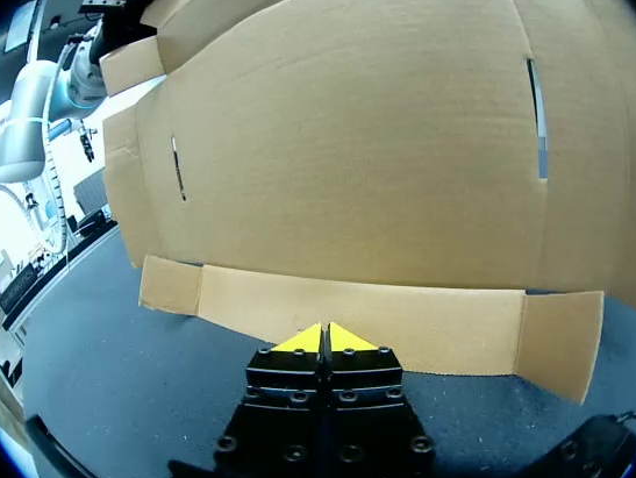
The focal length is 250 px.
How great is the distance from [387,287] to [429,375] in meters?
0.05

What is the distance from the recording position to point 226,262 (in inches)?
6.14

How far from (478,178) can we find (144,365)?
8.02 inches

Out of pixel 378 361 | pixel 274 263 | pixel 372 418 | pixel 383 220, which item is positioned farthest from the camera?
pixel 274 263

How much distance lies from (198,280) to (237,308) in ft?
0.15

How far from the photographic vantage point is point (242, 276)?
15.0 centimetres

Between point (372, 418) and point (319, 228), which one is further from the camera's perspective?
point (319, 228)

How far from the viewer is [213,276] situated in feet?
0.53

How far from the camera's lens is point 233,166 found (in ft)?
0.40

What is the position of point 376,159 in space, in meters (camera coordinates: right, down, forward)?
(0.022, -0.031, 0.090)

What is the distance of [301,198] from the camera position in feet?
0.37

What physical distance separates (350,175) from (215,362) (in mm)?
118

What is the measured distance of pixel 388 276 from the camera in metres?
0.11

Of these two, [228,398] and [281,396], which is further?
[228,398]

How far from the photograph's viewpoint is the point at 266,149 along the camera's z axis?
109mm

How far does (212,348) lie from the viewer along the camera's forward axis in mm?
123

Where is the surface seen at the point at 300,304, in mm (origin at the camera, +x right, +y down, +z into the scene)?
(-9, 33, 123)

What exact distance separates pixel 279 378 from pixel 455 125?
10.7 cm

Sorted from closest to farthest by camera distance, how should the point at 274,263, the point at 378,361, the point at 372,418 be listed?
the point at 372,418 < the point at 378,361 < the point at 274,263

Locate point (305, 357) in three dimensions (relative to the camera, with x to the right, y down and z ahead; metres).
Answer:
(-0.005, 0.042, 0.080)

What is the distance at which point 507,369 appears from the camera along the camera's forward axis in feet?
0.23

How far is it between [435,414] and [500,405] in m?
0.03

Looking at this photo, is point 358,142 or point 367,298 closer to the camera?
point 358,142
